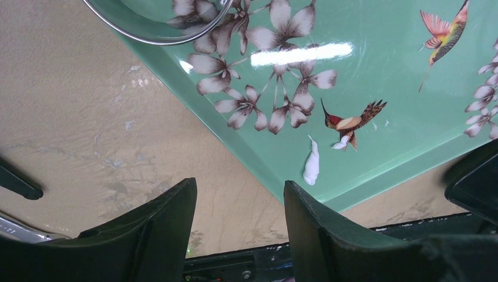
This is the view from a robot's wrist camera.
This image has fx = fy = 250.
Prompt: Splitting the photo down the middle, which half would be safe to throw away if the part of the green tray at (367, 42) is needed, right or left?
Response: left

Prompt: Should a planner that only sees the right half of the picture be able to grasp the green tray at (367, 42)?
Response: yes

